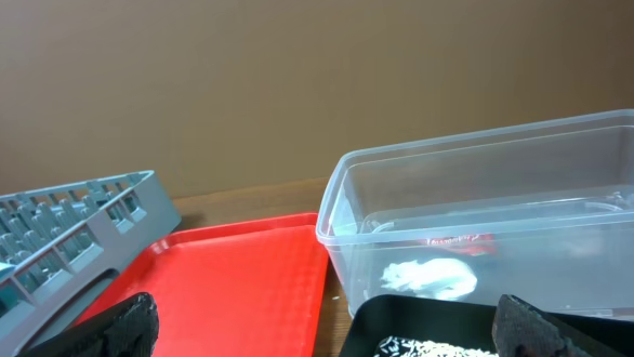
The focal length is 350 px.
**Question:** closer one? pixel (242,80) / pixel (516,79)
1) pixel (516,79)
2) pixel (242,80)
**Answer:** 1) pixel (516,79)

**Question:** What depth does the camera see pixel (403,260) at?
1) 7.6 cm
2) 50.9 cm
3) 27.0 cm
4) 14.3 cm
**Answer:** 3) 27.0 cm

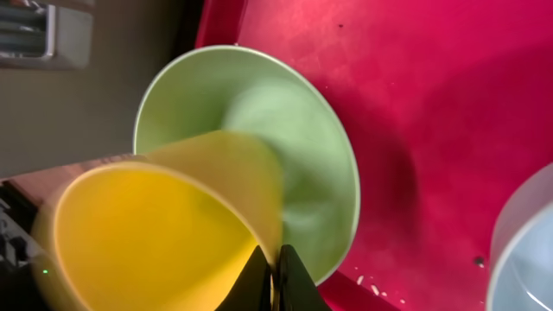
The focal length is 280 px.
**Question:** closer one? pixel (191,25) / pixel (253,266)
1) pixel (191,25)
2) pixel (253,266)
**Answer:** 2) pixel (253,266)

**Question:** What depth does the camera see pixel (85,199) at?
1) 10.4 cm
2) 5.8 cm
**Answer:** 1) 10.4 cm

